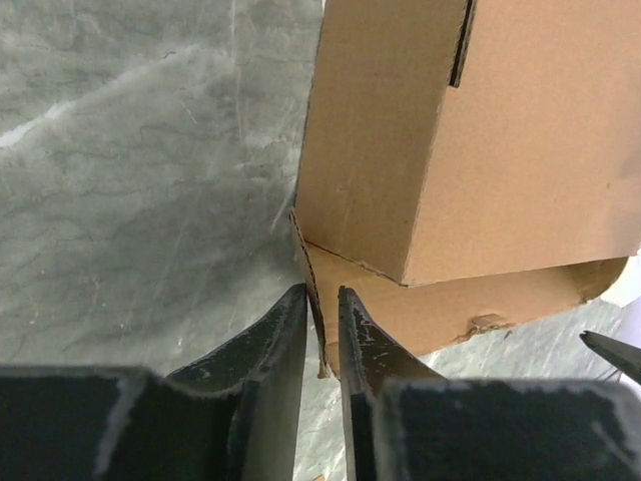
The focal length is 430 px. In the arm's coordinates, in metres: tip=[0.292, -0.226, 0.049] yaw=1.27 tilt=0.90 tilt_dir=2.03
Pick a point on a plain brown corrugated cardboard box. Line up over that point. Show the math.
Plain brown corrugated cardboard box: pixel (499, 107)
Spot straight below the gripper: (264, 264)
Error right in the image: about 0.049 m
Error up in the image: about 0.061 m
Image right, in the arm's axes = (cos(yaw), sin(yaw)) = (cos(1.27), sin(1.27)) = (0.296, 0.955)
Image up, in the arm's axes = (-sin(yaw), cos(yaw)) = (-0.955, 0.296)
Move = error right * image right + error up * image up = 0.049 * (0.296, 0.955) + 0.061 * (-0.955, 0.296) = (-0.044, 0.065) m
Target = tip + move = (0.292, -0.226) + (-0.044, 0.065) = (0.248, -0.161) m
Length of the move = sqrt((-0.044)^2 + 0.065^2) = 0.078 m
Lined up to begin with (within 0.02 m)? 0.078 >= 0.02, so no
